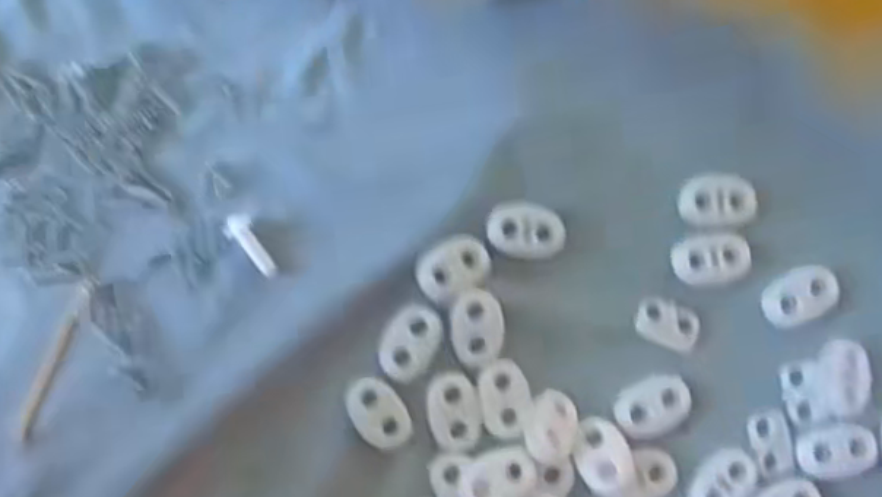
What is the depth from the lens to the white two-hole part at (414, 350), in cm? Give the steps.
Edges: (410, 304), (410, 384)
True size across the view ~ 2.3 cm
Size in pixels = 384 - 304 = 80 px
Focal length ~ 910 px
Distance = focal length * true size / size in pixels = 910 * 2.3 / 80 = 26.2 cm
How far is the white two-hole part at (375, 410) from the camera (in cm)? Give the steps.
Edges: (358, 379), (399, 448)
True size across the view ~ 2.3 cm
Size in pixels = sqrt((399 - 358)**2 + (448 - 379)**2) = 80 px
Distance = focal length * true size / size in pixels = 910 * 2.3 / 80 = 26.2 cm
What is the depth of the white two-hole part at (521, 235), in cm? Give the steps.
Edges: (485, 231), (566, 231)
True size across the view ~ 2.4 cm
Size in pixels = 566 - 485 = 81 px
Distance = focal length * true size / size in pixels = 910 * 2.4 / 81 = 27.0 cm
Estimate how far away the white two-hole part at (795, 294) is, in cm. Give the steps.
Edges: (760, 298), (840, 298)
True size across the view ~ 2.3 cm
Size in pixels = 840 - 760 = 80 px
Distance = focal length * true size / size in pixels = 910 * 2.3 / 80 = 26.2 cm
